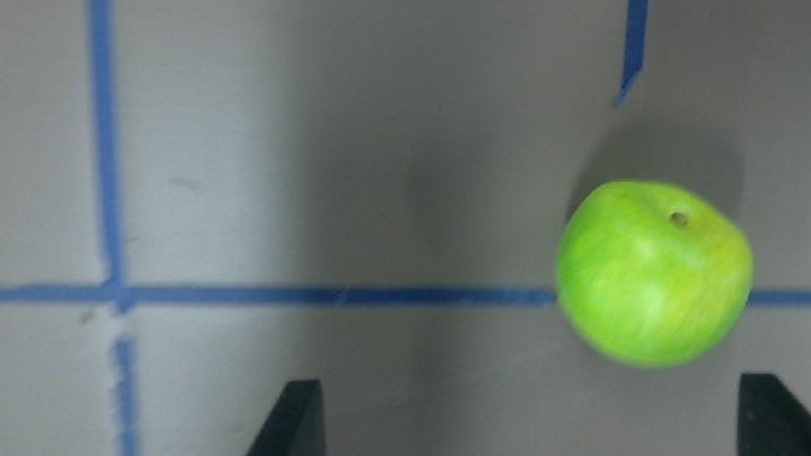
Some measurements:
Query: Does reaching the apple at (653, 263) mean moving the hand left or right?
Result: right
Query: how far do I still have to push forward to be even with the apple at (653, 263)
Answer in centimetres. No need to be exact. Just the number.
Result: 12
